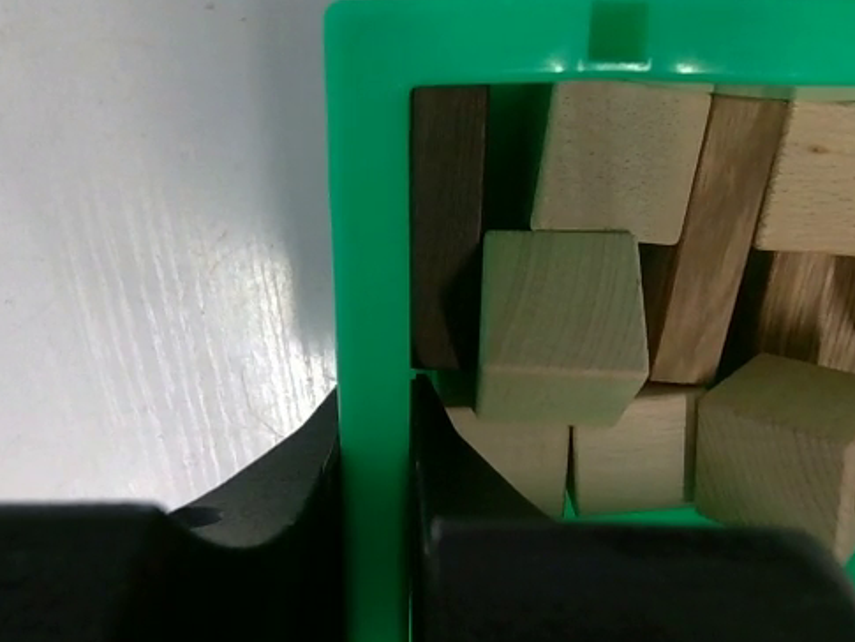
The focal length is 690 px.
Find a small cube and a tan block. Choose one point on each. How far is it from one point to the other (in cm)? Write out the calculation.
Small cube: pixel (797, 436), depth ≈ 13.4 cm
Tan block: pixel (621, 140), depth ≈ 12.9 cm
Difference across the image ≈ 6.7 cm
Depth difference = 13.4 - 12.9 = 0.5 cm
Straight-line distance = √(difference across the image² + depth difference²) = √(6.7² + 0.5²) = 6.7 cm
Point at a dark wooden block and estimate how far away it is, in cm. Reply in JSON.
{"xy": [448, 115], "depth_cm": 12.6}
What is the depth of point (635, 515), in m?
0.157
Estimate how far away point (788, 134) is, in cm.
13.0
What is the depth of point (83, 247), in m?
0.166
